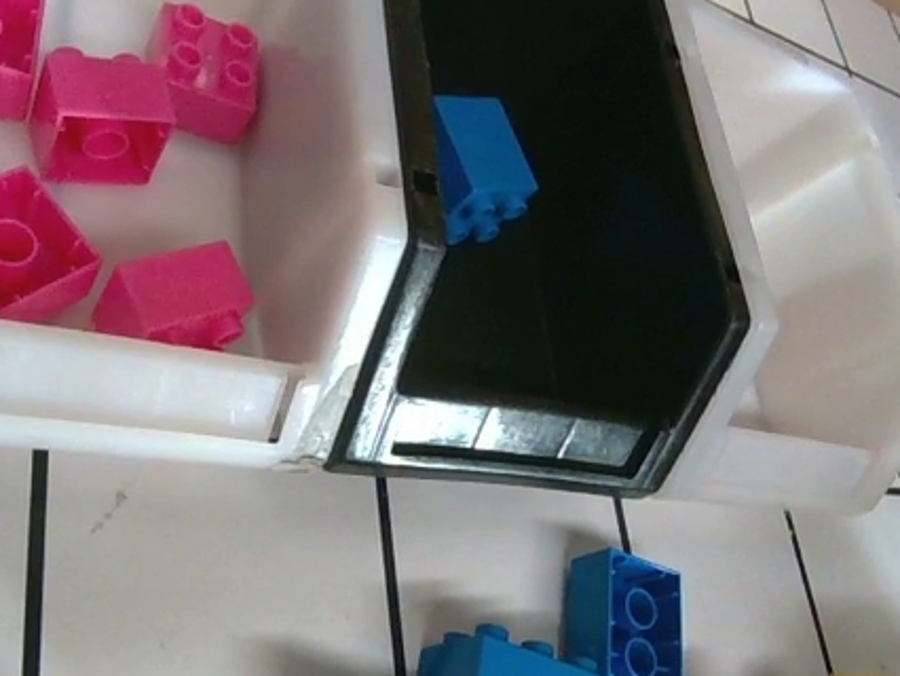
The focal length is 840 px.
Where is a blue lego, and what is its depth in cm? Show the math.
Position in the image: (486, 178)
Edge pixels: (481, 99), (492, 238)
Apparent size = √((492 - 481)² + (238 - 99)²) = 139 px
Real size ≈ 4.9 cm
Depth = focal length · real size / apparent size = 840 · 4.9 / 139 = 29.6 cm
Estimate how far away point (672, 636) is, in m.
0.267
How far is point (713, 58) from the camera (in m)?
0.322
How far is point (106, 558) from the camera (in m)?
0.211
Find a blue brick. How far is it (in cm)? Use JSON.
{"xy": [624, 601], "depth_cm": 26.4}
